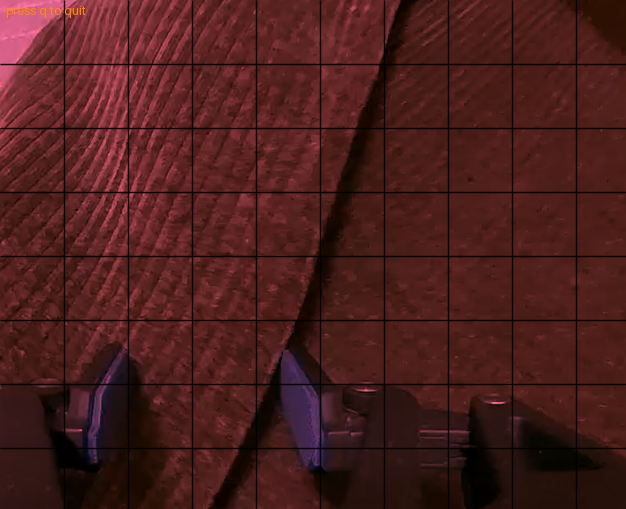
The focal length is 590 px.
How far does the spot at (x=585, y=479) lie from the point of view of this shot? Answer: 2.8 in
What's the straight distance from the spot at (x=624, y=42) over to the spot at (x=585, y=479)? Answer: 10.4 in
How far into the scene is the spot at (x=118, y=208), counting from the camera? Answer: 6.1 in
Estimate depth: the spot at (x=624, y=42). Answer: 10.3 in
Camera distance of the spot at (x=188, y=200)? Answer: 6.3 in
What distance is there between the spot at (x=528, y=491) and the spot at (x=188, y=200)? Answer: 4.7 in
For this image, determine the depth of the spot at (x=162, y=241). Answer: 6.1 in
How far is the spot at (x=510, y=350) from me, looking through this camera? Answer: 7.0 in
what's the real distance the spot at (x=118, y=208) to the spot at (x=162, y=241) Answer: 0.6 in
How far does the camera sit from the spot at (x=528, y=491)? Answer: 2.8 in
